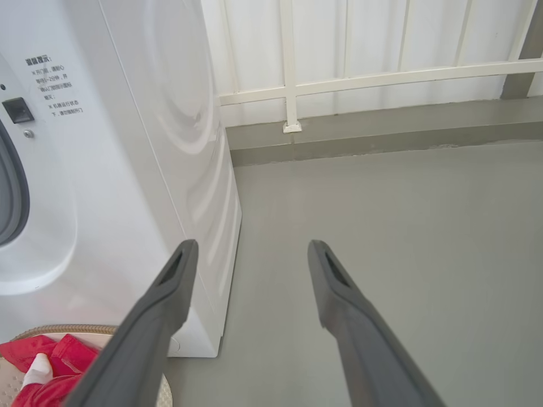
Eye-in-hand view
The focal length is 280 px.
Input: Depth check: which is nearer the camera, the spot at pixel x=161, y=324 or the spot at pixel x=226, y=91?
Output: The spot at pixel x=161, y=324.
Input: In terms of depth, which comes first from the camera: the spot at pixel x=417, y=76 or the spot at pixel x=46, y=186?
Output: The spot at pixel x=46, y=186.
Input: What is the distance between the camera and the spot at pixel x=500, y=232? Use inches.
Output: ~28.7 inches.
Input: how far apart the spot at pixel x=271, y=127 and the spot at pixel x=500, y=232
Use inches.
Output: ~36.1 inches.
